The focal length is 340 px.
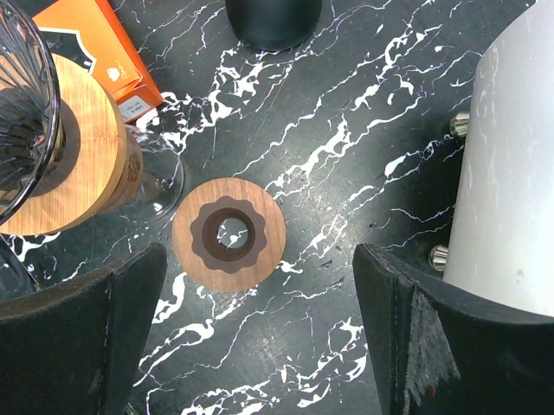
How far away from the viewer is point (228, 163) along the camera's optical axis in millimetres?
325

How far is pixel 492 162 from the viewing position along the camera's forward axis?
0.657 ft

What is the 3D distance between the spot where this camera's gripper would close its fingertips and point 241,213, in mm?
154

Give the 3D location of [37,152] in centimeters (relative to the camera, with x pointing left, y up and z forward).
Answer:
(13.2, 3.2, 18.5)

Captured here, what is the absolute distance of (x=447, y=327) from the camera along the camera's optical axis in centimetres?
7.2

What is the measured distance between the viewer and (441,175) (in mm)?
324

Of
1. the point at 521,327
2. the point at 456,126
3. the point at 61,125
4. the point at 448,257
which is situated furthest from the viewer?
the point at 456,126

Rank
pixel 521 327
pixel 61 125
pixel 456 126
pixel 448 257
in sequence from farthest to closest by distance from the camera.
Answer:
pixel 456 126, pixel 448 257, pixel 61 125, pixel 521 327

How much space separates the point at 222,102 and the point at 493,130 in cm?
22.7

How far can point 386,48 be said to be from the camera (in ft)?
1.069

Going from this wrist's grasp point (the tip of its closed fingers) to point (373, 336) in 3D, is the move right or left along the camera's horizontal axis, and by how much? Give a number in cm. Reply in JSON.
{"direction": "right", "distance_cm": 4.2}

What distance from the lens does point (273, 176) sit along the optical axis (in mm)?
324

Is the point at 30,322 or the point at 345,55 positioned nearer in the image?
the point at 30,322

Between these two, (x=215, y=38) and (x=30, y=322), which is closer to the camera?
(x=30, y=322)

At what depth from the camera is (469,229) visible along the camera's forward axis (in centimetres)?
21.2

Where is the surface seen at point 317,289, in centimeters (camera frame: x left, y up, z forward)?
(-3.7, -7.4, 32.2)

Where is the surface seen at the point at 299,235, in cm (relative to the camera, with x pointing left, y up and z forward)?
(-2.1, -2.4, 32.3)

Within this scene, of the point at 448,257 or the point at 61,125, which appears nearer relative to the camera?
the point at 61,125

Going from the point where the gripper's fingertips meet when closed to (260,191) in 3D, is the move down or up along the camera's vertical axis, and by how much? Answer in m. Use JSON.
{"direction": "up", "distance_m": 0.033}

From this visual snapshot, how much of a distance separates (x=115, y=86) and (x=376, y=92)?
23.1 centimetres

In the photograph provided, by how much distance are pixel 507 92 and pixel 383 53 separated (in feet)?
0.514

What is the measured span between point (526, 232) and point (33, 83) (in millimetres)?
255

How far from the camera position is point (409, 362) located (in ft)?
0.300

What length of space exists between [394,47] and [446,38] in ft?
0.169

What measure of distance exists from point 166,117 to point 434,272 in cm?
29.5

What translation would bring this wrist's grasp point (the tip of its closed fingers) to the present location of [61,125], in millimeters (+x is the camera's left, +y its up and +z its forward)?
(102, 60, 23)

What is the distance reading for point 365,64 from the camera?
326mm
